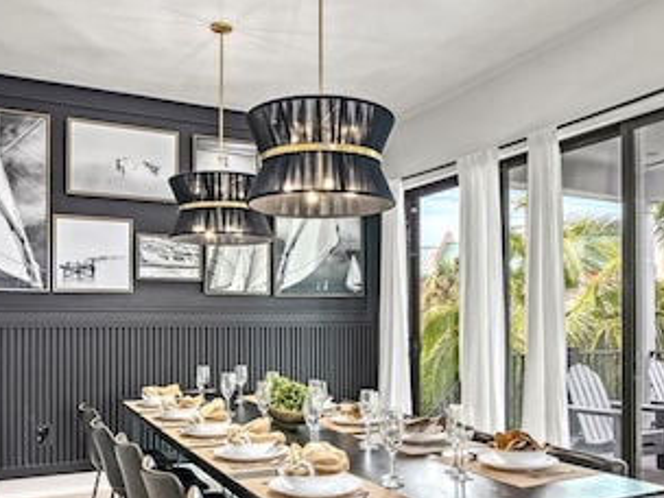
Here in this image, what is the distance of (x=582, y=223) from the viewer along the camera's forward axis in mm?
4314

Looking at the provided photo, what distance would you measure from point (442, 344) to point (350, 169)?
11.8 ft

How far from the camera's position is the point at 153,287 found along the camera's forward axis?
5.49m

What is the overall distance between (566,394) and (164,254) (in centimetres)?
316

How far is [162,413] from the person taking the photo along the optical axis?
3.45 m

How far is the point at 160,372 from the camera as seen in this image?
5425 mm

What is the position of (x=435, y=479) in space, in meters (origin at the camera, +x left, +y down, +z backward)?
(-0.32, 0.71, -2.09)

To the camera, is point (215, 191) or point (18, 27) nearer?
point (215, 191)

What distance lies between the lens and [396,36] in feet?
14.2

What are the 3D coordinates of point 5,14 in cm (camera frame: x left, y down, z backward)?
(179, -127, -408)

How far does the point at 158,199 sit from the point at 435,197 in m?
2.23

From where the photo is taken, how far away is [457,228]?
5.43 m

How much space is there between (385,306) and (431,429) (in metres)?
3.21

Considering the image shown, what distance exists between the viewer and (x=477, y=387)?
4.78m

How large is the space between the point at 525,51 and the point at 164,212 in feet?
9.49

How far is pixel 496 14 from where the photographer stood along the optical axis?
3.99 m

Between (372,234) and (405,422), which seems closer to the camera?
(405,422)

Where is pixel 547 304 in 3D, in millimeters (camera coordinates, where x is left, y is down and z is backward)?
(-1308, 346, -4206)

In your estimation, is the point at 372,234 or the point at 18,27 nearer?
the point at 18,27

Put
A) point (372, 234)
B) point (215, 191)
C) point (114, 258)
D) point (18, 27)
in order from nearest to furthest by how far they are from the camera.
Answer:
1. point (215, 191)
2. point (18, 27)
3. point (114, 258)
4. point (372, 234)

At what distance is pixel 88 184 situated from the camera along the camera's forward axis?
5.32m

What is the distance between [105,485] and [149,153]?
253 cm

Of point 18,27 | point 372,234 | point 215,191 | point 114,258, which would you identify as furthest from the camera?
point 372,234
